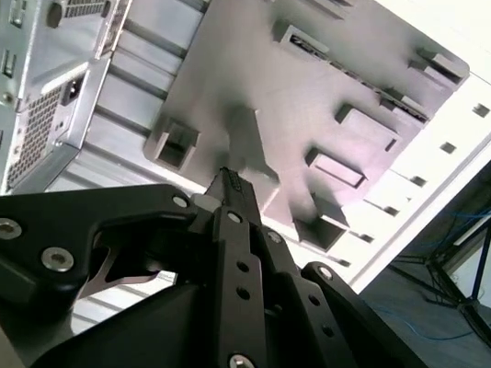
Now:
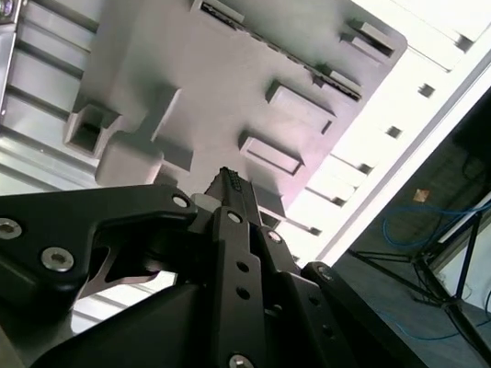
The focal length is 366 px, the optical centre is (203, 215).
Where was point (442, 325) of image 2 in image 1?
[453, 325]
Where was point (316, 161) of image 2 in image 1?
[377, 175]
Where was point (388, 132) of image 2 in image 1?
[442, 148]
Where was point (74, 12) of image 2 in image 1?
[164, 40]
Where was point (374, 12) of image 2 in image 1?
[442, 43]
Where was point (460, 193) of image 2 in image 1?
[473, 196]
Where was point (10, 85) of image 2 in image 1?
[98, 105]
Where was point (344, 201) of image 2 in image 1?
[397, 211]
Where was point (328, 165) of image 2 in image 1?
[386, 178]
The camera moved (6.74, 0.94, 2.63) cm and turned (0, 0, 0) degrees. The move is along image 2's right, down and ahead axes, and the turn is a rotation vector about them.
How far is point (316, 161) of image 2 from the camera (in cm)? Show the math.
In image 1: (377, 175)
Lens distortion: small
Without the rotation = (377, 175) rotated by (0, 0, 0) degrees = (377, 175)
Disparity in x = 377 - 316 = 61 px
Pixels from centre = 377 - 203 = 174 px
Depth = (focal length * move right - pixels from centre * move ahead) / disparity = (366 * 6.74 - 174 * 2.63) / 61 = (2466.84 - 457.62) / 61 = 2009.22 / 61 = 32.9 cm
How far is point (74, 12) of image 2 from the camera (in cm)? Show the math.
In image 1: (164, 40)
Lens distortion: small
Without the rotation = (164, 40) rotated by (0, 0, 0) degrees = (164, 40)
Disparity in x = 164 - 74 = 90 px
Pixels from centre = 164 - 203 = -39 px
Depth = (focal length * move right - pixels from centre * move ahead) / disparity = (366 * 6.74 - (-39) * 2.63) / 90 = (2466.84 - (-102.57)) / 90 = 2569.41 / 90 = 28.5 cm
